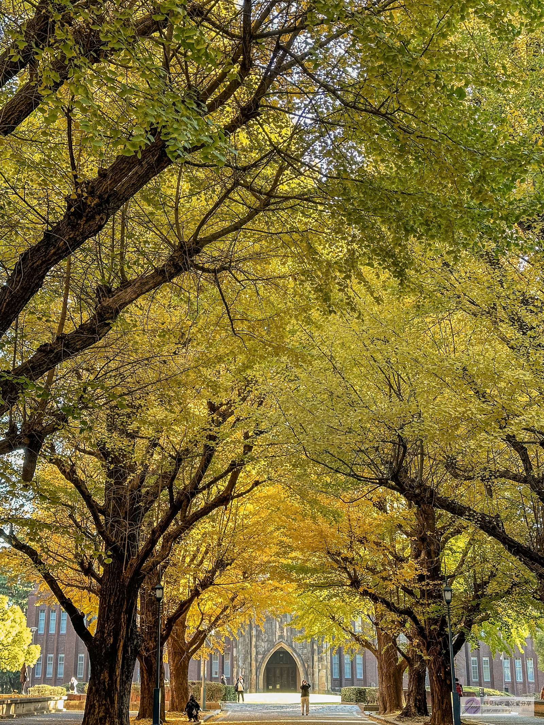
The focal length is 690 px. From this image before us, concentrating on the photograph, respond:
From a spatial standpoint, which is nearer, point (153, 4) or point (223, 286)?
point (153, 4)

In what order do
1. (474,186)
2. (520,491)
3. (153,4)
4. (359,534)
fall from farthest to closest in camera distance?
1. (359,534)
2. (520,491)
3. (474,186)
4. (153,4)

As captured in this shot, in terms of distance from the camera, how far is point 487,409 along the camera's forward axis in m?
10.8

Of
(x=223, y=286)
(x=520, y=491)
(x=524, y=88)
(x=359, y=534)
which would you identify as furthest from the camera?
(x=359, y=534)

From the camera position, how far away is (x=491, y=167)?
655 cm

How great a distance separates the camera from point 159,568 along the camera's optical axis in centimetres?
1934

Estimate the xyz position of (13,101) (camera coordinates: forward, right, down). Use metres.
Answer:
(5.99, -2.26, -2.27)

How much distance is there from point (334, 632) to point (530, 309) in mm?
20218

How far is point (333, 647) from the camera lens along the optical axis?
3016 cm

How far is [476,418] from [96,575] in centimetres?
956

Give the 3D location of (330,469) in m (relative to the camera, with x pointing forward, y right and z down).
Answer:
(14.48, 1.23, 2.25)

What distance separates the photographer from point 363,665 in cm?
5306

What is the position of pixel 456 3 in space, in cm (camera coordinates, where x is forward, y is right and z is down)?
(586, 157, -306)

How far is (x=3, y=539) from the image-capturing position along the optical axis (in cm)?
1129

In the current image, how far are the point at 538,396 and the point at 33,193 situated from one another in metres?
8.24

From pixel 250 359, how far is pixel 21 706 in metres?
23.2

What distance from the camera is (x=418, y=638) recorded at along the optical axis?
63.4 ft

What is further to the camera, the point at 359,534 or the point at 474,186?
the point at 359,534

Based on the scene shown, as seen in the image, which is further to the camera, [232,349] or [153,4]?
[232,349]

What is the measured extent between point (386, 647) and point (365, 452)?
1329 centimetres

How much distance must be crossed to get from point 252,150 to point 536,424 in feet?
18.3

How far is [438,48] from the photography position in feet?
20.8

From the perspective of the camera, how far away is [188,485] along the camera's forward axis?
14664mm
